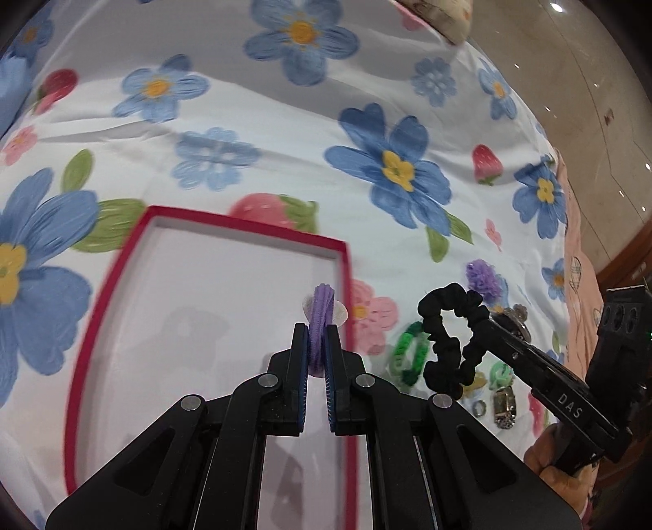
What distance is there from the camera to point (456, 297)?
7.17 inches

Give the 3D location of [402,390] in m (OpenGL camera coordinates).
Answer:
(0.086, -0.119, -0.214)

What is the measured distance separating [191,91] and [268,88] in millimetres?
119

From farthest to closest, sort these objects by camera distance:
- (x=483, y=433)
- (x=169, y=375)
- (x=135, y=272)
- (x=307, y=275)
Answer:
1. (x=307, y=275)
2. (x=135, y=272)
3. (x=169, y=375)
4. (x=483, y=433)

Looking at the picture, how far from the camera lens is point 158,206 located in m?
0.215

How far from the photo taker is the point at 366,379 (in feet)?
0.261

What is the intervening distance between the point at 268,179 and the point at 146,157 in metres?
0.167

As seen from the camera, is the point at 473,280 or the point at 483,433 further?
the point at 473,280

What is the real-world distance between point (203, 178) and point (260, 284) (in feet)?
0.521

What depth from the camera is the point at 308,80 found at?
31.2 cm

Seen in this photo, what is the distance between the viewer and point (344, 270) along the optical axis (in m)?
0.243

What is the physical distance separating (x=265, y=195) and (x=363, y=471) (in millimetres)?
299

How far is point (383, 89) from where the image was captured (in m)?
0.350

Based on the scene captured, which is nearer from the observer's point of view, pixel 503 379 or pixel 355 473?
pixel 355 473

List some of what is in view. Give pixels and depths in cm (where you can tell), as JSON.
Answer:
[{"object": "red-rimmed white box", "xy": [122, 285], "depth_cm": 17.5}, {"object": "purple hair tie", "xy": [320, 314]}, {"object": "scrunchie", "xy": [448, 334]}]

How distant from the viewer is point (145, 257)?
0.203 meters

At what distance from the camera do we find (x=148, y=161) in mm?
246

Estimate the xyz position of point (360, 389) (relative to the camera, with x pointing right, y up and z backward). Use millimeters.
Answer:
(15, -40, -75)
